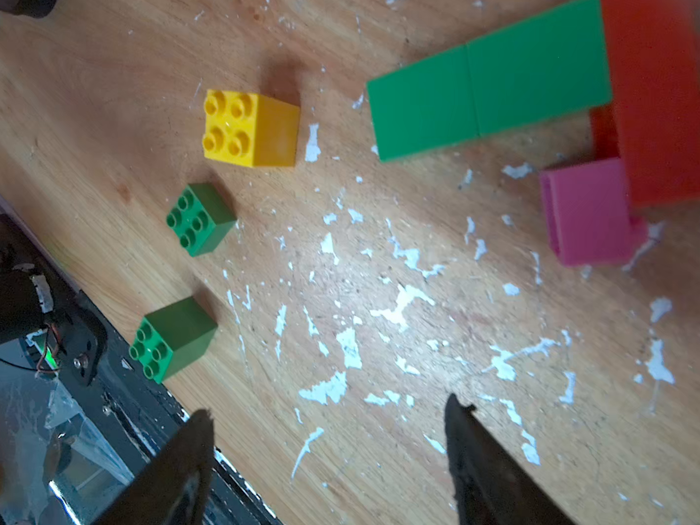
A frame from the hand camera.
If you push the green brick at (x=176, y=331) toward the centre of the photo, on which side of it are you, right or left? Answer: left
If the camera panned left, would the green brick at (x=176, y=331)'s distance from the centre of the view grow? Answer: no
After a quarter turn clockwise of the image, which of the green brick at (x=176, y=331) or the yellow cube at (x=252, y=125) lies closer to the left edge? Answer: the green brick
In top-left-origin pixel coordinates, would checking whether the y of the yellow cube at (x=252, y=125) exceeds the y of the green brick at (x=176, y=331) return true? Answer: no
